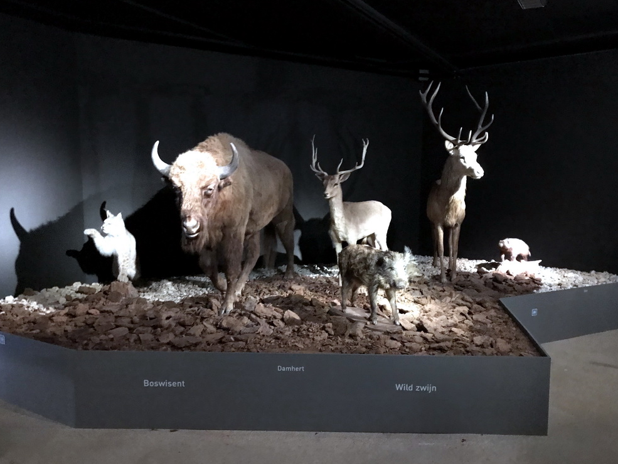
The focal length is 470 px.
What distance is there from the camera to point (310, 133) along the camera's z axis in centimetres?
658

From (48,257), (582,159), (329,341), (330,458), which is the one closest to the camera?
(330,458)

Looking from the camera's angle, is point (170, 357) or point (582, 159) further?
point (582, 159)

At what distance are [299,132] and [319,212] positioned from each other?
3.85 feet

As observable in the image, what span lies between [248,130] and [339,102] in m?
1.43

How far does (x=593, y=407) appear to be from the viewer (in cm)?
334

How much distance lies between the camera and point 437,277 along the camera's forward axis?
18.4ft

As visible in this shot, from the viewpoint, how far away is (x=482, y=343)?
11.1ft

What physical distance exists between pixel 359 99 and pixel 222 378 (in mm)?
4981

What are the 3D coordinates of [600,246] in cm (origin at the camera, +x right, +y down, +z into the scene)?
(384, 19, 617)

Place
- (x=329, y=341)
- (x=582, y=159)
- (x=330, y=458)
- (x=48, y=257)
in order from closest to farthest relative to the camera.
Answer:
(x=330, y=458) < (x=329, y=341) < (x=48, y=257) < (x=582, y=159)

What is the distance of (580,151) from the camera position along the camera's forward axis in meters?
6.17

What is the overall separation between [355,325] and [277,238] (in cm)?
282

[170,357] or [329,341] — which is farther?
[329,341]

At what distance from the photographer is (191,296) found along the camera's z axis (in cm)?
494

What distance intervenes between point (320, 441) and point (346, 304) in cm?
143

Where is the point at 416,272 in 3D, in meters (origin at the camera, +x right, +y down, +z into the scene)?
(0.89, 0.34, 3.91)

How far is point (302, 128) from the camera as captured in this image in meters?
6.52

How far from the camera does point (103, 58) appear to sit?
5.31 metres

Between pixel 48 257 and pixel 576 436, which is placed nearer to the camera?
pixel 576 436

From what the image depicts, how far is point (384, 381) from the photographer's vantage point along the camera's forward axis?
286 centimetres

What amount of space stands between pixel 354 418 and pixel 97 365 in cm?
162

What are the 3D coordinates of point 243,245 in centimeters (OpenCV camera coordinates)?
(-69, 14, 497)
